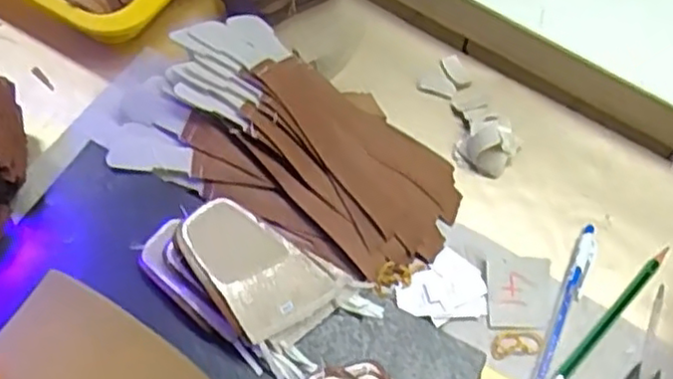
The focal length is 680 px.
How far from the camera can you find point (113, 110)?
492mm

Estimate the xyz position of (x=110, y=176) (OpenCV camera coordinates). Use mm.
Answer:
(-152, -9, 461)

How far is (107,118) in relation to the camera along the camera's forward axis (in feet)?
1.613

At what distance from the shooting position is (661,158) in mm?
525

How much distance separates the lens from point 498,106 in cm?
52.1

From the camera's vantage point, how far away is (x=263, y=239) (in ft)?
1.279

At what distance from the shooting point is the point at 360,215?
1.508 ft

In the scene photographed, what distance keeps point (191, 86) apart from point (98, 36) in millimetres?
106

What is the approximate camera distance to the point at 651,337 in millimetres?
450

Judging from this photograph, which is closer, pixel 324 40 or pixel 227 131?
pixel 227 131

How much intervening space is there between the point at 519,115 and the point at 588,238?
0.352ft

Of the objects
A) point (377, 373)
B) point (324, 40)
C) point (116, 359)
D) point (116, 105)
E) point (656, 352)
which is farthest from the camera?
point (324, 40)

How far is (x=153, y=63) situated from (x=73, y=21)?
6.1 cm

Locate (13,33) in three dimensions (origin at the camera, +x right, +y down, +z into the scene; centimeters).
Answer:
(-24.6, -11.9, 52.7)

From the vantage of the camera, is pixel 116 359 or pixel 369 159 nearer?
pixel 116 359

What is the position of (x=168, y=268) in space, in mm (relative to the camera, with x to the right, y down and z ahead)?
(-100, 47, 408)

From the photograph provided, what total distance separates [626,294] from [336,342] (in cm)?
20.5

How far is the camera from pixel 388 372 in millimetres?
407

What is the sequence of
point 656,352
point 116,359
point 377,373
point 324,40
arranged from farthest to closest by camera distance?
1. point 324,40
2. point 656,352
3. point 377,373
4. point 116,359

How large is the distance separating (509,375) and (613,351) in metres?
0.074

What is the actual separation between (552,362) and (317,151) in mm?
207

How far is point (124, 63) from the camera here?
52.9 cm
